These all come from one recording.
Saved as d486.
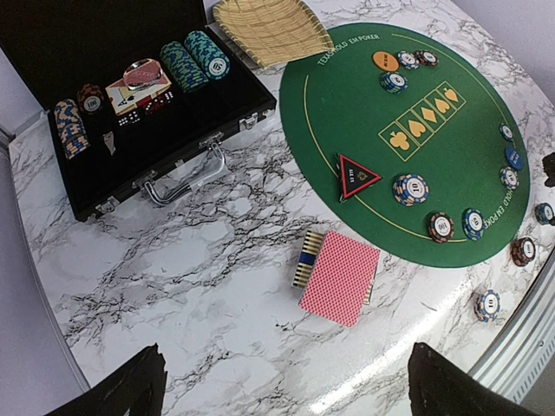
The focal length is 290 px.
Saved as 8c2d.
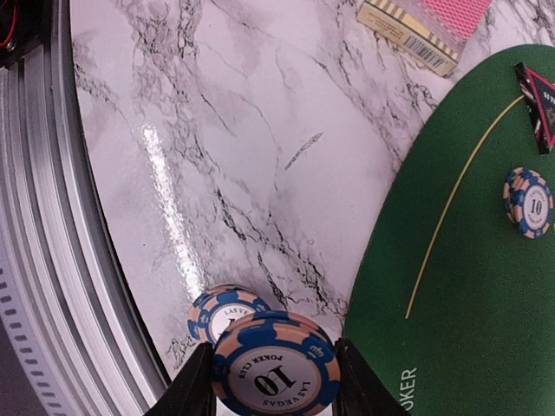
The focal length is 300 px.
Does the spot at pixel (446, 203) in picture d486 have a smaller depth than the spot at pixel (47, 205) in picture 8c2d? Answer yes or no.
No
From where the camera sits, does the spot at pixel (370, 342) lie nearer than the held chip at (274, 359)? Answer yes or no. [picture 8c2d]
No
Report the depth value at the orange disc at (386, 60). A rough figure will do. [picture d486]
45 centimetres
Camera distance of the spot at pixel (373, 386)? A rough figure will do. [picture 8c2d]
6 centimetres
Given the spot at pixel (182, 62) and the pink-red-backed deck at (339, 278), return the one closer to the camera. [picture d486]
The pink-red-backed deck at (339, 278)
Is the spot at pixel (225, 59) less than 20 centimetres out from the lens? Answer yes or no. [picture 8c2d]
Yes
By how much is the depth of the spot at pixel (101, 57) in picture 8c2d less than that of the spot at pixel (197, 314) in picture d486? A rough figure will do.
15 centimetres
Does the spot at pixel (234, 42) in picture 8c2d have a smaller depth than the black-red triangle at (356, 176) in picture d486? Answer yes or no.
Yes
